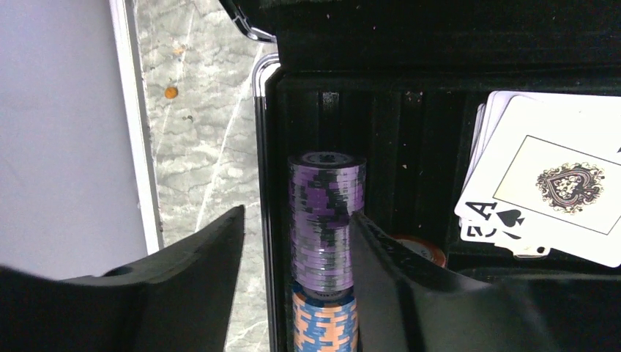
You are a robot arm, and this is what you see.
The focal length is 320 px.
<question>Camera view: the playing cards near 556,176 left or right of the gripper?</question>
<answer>right</answer>
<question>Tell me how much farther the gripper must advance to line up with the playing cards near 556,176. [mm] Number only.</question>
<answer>15</answer>
